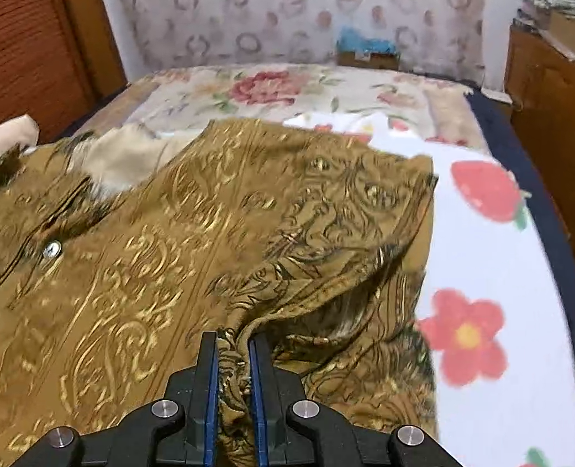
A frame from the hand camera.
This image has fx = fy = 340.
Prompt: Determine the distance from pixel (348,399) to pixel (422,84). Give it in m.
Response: 1.264m.

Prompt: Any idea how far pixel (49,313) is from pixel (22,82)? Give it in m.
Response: 1.136m.

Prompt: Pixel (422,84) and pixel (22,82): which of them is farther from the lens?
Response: Pixel (422,84).

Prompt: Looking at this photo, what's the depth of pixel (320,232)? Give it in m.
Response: 0.167m.

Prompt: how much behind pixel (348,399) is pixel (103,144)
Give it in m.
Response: 0.166m.

